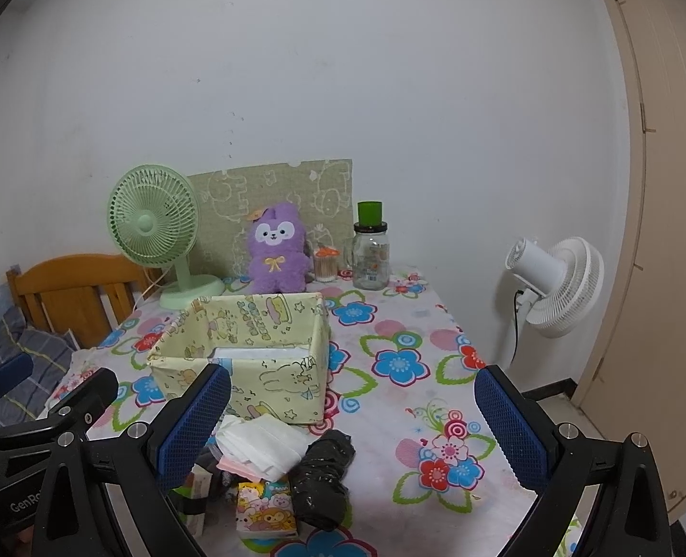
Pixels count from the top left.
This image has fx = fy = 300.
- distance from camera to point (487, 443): 10 in
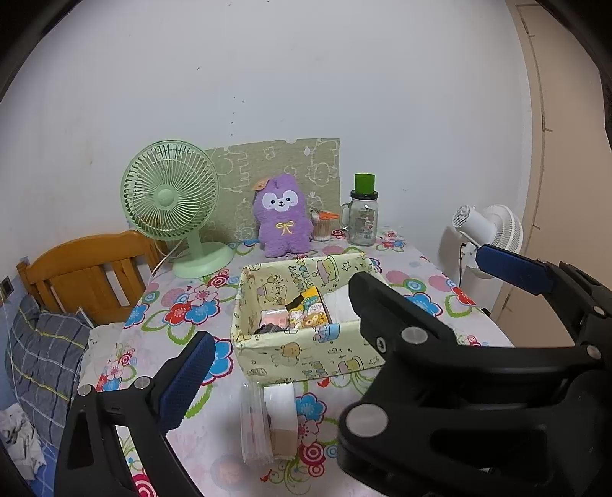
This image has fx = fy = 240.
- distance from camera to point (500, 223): 24 in
